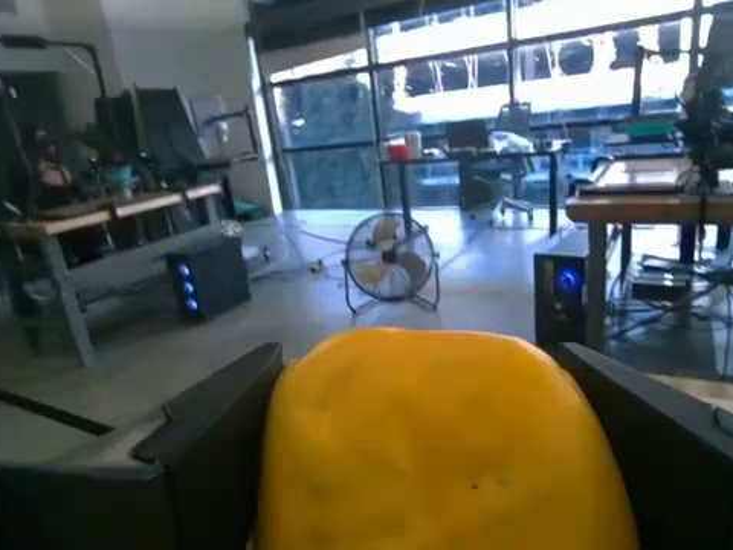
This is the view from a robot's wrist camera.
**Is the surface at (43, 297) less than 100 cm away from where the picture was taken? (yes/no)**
no

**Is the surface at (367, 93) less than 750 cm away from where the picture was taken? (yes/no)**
yes

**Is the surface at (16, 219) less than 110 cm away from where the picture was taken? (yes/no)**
no

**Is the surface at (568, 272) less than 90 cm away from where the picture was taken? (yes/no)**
no

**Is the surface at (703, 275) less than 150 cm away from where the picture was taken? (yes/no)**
no

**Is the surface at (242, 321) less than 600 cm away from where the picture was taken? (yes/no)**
yes

